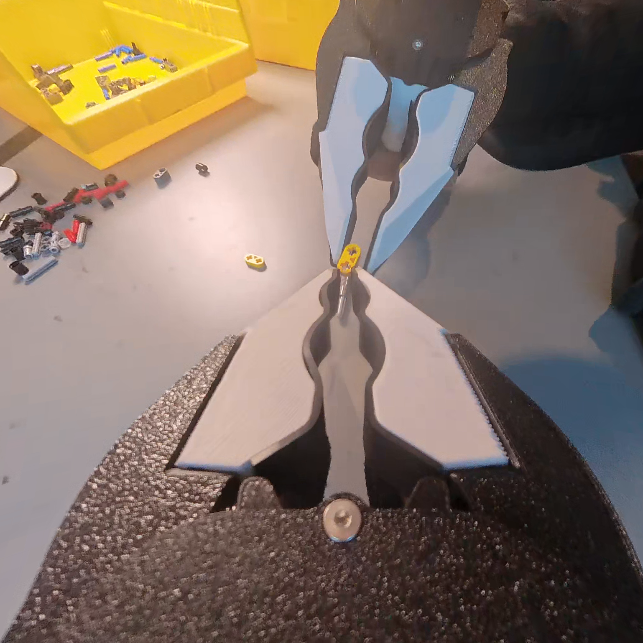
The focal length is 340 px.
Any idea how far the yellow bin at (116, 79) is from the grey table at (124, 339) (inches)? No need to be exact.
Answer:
16
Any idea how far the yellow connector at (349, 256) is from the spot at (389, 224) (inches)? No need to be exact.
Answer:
1
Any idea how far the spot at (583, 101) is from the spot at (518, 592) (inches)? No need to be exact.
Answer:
15
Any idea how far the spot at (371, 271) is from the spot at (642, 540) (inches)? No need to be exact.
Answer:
7
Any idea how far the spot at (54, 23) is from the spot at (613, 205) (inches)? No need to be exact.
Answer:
26
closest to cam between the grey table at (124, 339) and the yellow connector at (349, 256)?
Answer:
yellow connector
